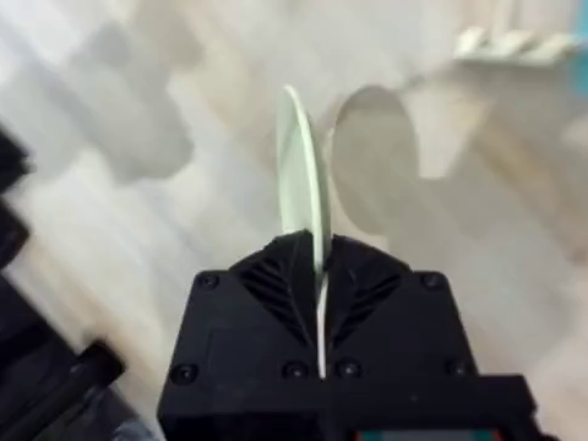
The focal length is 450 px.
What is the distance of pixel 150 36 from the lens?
1.251 ft

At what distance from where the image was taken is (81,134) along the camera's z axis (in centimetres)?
43.2

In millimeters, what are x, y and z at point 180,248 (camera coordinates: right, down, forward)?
(-108, 26, 435)

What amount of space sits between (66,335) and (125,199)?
188 millimetres

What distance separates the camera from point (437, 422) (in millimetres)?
93

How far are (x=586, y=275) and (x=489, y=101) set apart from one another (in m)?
0.152

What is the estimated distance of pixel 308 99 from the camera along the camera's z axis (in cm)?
35.5

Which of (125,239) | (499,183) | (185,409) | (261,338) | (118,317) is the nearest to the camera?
(185,409)

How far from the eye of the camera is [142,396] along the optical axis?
0.503 meters

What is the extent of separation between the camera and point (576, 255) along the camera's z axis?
0.328m

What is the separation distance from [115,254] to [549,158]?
1.309 ft

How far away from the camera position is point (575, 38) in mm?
279

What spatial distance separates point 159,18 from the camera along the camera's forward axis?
37.4 cm

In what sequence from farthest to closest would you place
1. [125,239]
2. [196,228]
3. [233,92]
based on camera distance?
[125,239] → [196,228] → [233,92]

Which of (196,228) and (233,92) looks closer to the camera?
(233,92)

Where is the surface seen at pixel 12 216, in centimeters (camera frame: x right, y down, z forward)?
(-28.9, -0.5, 47.7)

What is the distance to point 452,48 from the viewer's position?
311mm

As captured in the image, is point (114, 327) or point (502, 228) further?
point (114, 327)

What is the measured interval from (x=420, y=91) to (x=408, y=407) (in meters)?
0.277

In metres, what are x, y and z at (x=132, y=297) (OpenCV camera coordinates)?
(-0.164, 0.078, 0.469)

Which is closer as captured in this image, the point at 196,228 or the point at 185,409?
the point at 185,409

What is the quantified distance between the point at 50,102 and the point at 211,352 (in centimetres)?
40.3

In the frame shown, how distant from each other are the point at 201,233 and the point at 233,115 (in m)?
0.113
